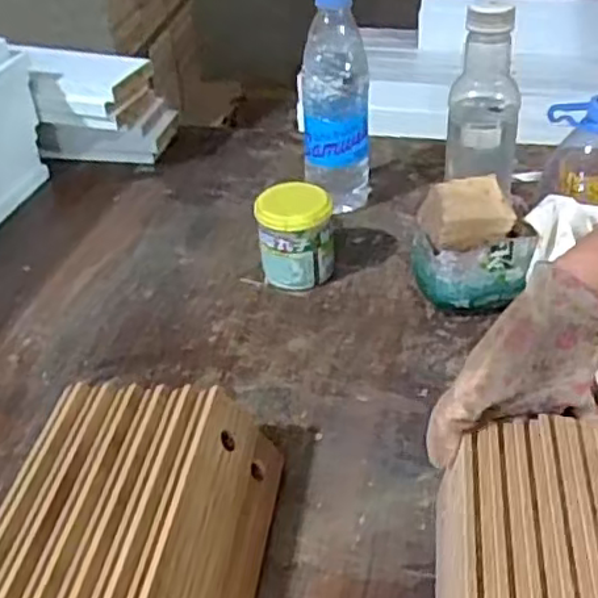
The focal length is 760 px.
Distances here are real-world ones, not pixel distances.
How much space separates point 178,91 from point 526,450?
2.284m

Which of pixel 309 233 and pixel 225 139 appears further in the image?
pixel 225 139

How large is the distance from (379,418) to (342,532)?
0.099 metres

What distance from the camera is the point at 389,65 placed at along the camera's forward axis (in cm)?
214.2

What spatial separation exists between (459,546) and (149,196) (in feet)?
1.747

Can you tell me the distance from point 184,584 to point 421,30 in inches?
78.28

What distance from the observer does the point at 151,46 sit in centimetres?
227.2

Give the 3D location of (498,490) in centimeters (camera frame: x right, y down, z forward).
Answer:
(10.9, 10.4, 40.3)

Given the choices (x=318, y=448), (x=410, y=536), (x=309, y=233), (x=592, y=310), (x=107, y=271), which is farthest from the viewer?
(x=107, y=271)

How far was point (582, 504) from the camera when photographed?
0.390 m

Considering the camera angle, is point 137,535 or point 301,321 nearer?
point 137,535

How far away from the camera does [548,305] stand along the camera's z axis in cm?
39.9

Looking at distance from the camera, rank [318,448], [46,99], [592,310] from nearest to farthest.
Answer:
1. [592,310]
2. [318,448]
3. [46,99]

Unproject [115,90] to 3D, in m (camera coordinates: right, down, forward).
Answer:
(-0.181, -0.208, 0.790)

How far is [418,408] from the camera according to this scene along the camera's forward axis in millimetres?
552

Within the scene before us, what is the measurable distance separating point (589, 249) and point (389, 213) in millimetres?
380

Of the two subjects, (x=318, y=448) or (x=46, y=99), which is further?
(x=46, y=99)

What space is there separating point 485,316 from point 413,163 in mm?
268

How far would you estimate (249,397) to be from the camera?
0.574 metres

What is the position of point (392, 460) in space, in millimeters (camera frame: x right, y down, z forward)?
(64, 111, 517)

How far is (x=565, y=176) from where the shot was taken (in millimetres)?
658

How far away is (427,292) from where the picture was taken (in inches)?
24.57

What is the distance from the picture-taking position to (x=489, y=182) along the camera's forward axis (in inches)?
23.36
